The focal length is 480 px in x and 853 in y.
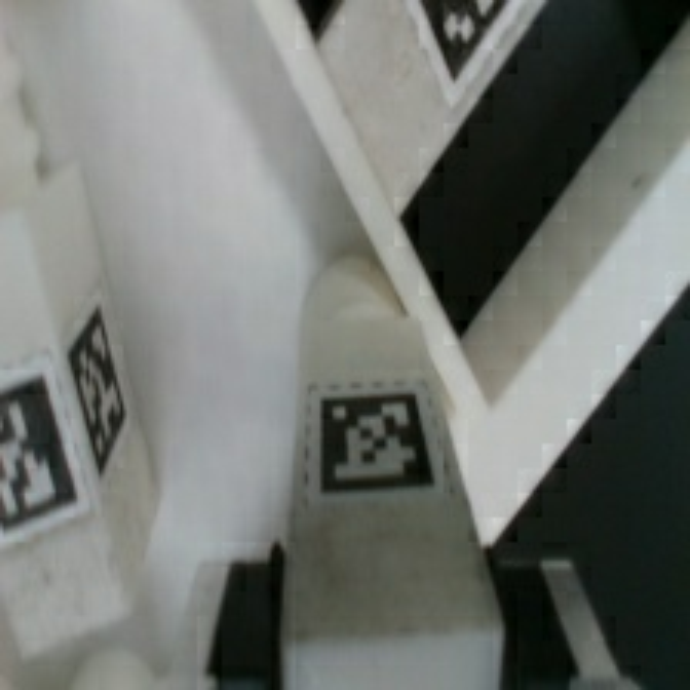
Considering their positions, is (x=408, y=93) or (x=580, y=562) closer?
(x=408, y=93)

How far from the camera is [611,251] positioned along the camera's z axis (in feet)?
0.419

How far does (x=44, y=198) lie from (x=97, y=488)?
41 millimetres

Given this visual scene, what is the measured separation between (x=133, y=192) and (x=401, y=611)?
109 millimetres

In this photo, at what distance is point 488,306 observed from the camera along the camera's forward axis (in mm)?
155

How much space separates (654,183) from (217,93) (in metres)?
0.116

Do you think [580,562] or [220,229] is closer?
[220,229]

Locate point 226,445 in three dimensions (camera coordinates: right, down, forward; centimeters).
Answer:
(-4.0, 1.9, 15.6)

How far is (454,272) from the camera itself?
0.153 m

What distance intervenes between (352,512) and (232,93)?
0.087m

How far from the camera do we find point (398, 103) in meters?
0.114

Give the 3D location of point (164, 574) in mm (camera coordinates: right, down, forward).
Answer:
(-62, 44, 164)

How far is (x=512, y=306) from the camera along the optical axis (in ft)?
0.482

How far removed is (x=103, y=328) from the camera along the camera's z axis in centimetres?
13.6

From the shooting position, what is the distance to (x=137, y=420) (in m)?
0.149

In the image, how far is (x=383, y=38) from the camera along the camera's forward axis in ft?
0.365

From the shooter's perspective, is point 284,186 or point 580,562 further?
point 580,562
